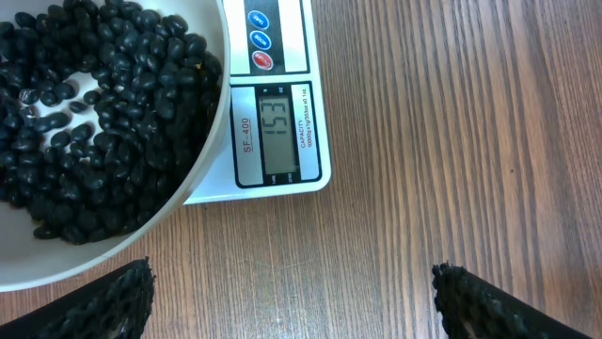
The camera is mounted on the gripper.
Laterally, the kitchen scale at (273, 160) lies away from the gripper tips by 1.8 cm left.
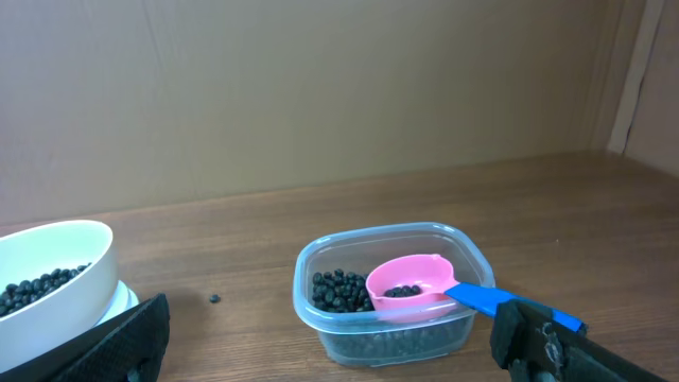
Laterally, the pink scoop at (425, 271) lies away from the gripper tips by 8.2 cm right.
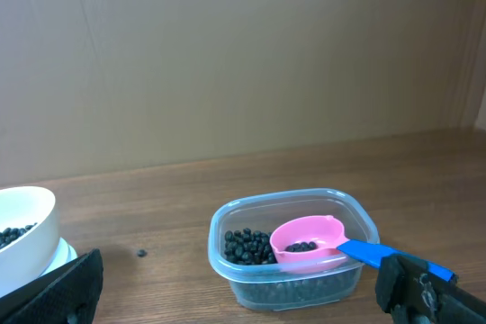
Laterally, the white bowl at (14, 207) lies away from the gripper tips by 29.6 cm left.
